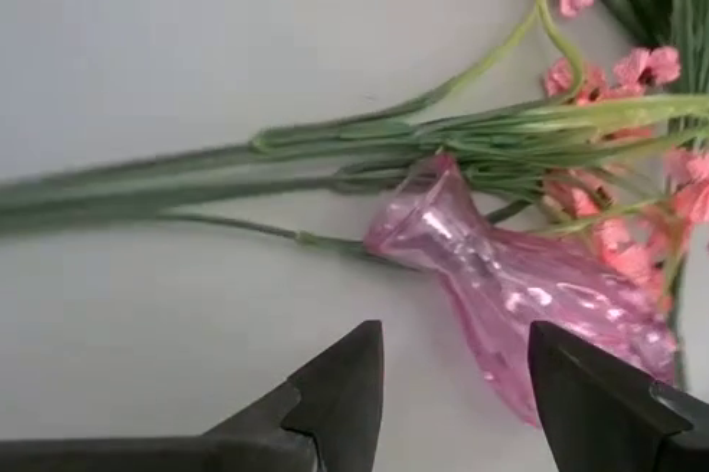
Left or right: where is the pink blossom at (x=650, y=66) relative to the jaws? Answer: Right!
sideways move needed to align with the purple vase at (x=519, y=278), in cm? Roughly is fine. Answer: For the purple vase at (x=519, y=278): 2 centimeters right.
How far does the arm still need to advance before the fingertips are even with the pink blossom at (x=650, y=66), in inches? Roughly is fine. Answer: Around 5 inches to go.
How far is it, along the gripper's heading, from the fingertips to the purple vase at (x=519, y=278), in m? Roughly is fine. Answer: Roughly 0.03 meters ahead of the tips.
